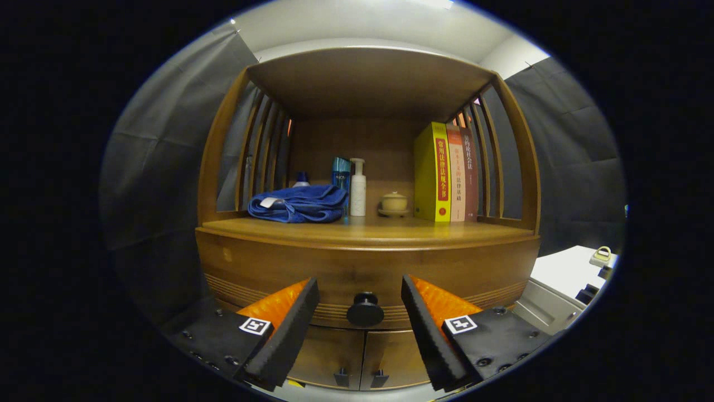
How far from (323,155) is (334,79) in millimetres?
298

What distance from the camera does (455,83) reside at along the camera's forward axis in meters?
0.303

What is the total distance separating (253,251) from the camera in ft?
0.657

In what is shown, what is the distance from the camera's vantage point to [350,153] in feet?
1.901

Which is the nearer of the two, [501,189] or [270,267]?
[270,267]

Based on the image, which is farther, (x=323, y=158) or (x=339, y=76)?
(x=323, y=158)

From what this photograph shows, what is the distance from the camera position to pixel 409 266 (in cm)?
19.5

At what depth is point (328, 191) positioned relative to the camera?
385mm

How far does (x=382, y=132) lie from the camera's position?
22.68 inches

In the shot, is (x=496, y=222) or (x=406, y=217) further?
(x=406, y=217)

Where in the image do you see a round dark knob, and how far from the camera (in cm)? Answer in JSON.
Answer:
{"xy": [365, 309], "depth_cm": 15.6}

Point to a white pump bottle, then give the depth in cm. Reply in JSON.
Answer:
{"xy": [357, 189], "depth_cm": 53.2}

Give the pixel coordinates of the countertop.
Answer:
(368, 230)

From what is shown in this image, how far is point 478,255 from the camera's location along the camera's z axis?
0.638 feet

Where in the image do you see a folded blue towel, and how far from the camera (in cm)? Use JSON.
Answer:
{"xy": [298, 202], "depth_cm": 32.3}

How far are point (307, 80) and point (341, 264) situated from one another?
0.470m

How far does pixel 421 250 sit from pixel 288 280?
16.6cm

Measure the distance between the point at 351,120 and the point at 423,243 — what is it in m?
0.562

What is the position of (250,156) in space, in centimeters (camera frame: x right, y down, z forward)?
(-26.3, -14.3, 36.1)

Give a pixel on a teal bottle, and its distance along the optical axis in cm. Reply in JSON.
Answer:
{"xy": [341, 174], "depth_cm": 50.5}

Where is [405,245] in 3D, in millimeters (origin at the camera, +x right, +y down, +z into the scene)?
(51, 49, 204)

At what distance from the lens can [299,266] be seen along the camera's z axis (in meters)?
0.198

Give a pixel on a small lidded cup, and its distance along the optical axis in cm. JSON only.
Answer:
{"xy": [394, 202], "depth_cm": 49.6}
